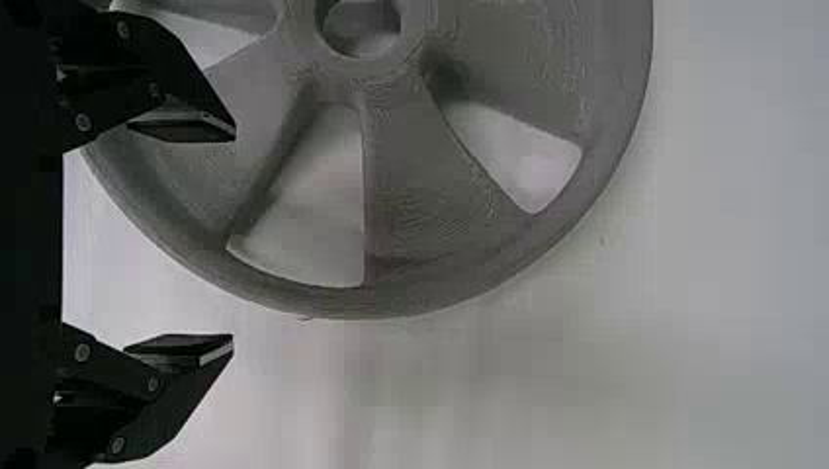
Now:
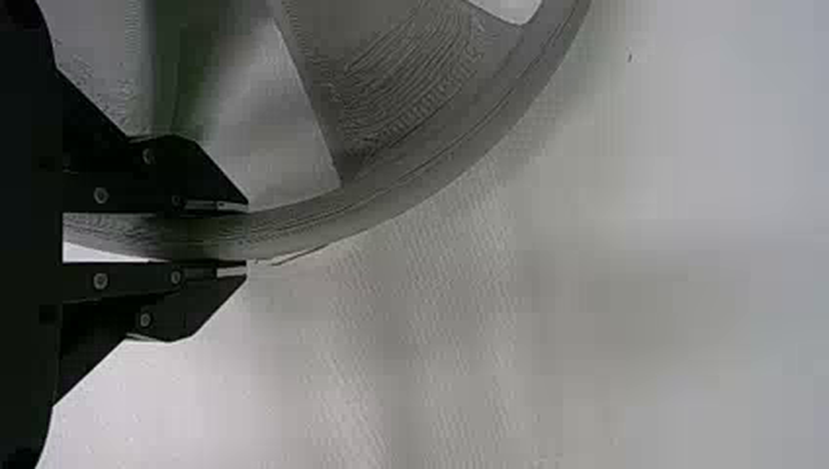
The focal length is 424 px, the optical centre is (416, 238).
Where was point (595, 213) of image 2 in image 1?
[539, 344]
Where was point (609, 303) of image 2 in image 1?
[527, 412]
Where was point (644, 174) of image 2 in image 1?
[583, 328]
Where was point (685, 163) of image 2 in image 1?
[615, 330]
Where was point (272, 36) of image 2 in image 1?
[354, 146]
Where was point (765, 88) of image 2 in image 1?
[689, 296]
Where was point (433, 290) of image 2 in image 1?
[405, 360]
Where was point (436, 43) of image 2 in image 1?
[467, 195]
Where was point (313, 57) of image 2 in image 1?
[378, 173]
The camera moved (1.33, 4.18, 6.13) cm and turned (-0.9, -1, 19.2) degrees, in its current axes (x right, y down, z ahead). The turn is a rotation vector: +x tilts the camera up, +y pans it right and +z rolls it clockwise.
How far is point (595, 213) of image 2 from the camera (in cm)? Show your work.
In image 1: (539, 344)
Lens distortion: small
Without the rotation = (539, 344) rotated by (0.9, 1, -19.2) degrees = (574, 290)
Disparity in y = 290 - 213 = 77 px
Pixels from centre = 290 - 238 = 52 px
Depth = (focal length × move down - pixels from centre × move ahead) / disparity = (424 × 4.18 - 52 × 6.13) / 77 = (1772.32 - 318.76) / 77 = 1453.56 / 77 = 18.9 cm
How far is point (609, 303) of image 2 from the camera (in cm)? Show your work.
In image 1: (527, 412)
Lens distortion: small
Without the rotation = (527, 412) rotated by (0.9, 1, -19.2) degrees = (584, 358)
Disparity in y = 358 - 303 = 55 px
Pixels from centre = 358 - 238 = 120 px
Depth = (focal length × move down - pixels from centre × move ahead) / disparity = (424 × 4.18 - 120 × 6.13) / 55 = (1772.32 - 735.6) / 55 = 1036.72 / 55 = 18.8 cm
